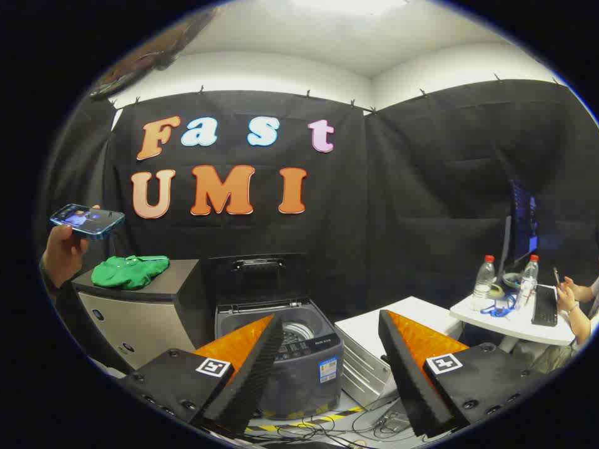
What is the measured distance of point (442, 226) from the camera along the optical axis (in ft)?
3.481

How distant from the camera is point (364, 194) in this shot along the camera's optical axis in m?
1.444

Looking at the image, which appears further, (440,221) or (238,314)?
(440,221)

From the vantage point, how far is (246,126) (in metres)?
1.197

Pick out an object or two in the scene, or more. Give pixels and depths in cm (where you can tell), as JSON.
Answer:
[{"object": "white appliance", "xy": [365, 331], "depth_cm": 69.6}, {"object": "dark-topped cabinet", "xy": [138, 308]}, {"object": "white table", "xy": [513, 321]}, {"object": "green garment", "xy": [129, 272]}, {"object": "grey top-loading washing machine", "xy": [299, 349], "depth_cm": 50.8}, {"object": "phone", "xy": [87, 221]}]

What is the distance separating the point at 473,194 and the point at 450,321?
32.58 inches

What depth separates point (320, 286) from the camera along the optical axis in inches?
52.36

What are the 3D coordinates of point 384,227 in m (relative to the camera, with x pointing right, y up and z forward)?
(0.615, -0.020, 1.394)

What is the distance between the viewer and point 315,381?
498mm

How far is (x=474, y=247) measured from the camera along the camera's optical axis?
0.860 m

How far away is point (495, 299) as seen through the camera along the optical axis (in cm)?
50.5

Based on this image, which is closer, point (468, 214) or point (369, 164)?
point (468, 214)

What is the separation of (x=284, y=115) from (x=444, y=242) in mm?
1469

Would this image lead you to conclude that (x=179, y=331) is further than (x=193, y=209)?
No

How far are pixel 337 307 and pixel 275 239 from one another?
0.738 metres

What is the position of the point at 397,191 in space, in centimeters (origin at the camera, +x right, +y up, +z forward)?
(69.5, 28.4, 133.0)

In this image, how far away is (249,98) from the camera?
3.936 feet

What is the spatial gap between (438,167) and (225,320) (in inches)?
58.89
